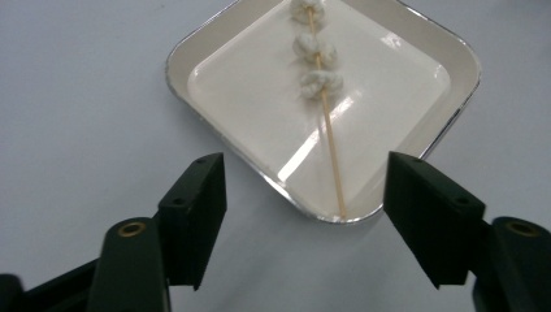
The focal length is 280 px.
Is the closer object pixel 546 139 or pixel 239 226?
pixel 239 226

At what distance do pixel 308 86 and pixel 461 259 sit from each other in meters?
0.134

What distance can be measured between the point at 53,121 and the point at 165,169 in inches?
3.14

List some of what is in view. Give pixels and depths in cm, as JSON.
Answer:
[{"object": "white square tray", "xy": [416, 122], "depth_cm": 17.2}, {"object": "thin wooden skewer", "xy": [333, 154], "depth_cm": 16.3}]

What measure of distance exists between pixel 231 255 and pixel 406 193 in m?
0.093

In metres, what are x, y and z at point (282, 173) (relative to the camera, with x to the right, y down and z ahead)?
(0.004, 0.010, 0.159)

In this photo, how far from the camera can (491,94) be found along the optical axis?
0.184 metres

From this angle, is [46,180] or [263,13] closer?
[46,180]

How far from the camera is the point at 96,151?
0.164m

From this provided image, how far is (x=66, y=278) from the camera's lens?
0.061m

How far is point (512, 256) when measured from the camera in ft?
0.186

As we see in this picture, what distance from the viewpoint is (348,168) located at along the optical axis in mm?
161

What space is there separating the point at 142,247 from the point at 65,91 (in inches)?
6.75

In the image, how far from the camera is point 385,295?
0.137 m

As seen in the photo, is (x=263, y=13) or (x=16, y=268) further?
(x=263, y=13)

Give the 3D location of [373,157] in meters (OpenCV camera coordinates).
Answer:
(0.057, 0.001, 0.163)

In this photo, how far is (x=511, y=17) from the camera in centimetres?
21.0

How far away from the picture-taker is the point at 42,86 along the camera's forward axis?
18.1 cm
